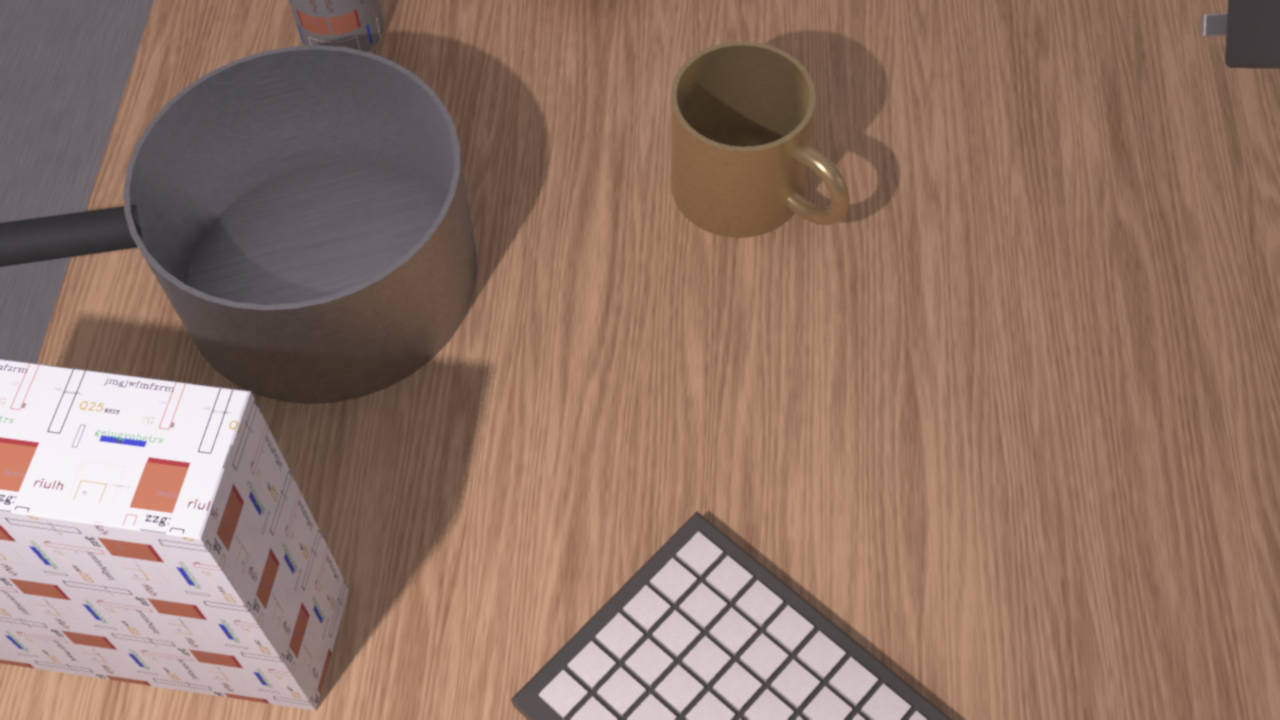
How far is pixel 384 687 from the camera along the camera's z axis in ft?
2.277

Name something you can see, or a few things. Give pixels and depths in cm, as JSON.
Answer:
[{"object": "pot", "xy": [294, 222], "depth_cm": 83.4}]

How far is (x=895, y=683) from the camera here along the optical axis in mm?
676

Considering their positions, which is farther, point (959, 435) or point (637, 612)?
point (959, 435)

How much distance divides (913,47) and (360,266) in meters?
0.364

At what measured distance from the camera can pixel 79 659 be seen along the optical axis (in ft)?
2.219

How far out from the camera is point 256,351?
2.398 feet

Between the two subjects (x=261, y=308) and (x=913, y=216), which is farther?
(x=913, y=216)

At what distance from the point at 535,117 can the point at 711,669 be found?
0.364m

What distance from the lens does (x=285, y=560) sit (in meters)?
0.617

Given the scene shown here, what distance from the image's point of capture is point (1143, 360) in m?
0.779

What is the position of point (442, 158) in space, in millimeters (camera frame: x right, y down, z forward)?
(-109, -111, 802)

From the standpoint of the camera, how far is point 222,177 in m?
0.824

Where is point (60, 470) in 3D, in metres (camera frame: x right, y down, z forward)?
(-0.213, 0.041, 0.536)

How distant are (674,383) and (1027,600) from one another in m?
0.211

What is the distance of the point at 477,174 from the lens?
2.803 feet

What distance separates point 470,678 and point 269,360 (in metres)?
0.190

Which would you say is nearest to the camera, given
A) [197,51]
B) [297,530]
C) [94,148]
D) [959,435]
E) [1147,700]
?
[297,530]
